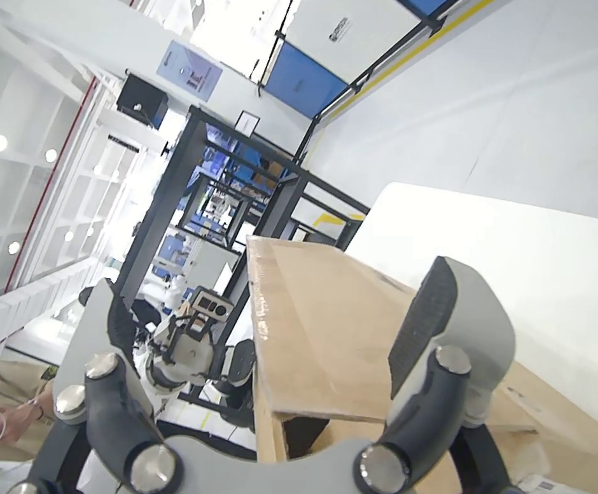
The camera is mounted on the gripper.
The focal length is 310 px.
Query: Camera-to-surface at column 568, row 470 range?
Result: Roughly 0.140 meters.
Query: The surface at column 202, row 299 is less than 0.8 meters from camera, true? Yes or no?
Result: Yes
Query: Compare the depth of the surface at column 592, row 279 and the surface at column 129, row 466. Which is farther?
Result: The surface at column 592, row 279 lies farther out.
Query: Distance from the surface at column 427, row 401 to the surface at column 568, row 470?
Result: I'd say 0.142 meters.
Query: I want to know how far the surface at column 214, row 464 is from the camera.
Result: Approximately 0.059 meters.
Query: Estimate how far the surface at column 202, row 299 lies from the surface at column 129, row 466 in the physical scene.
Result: Best guess: 0.415 meters.
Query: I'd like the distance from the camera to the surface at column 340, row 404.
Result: Roughly 0.108 meters.
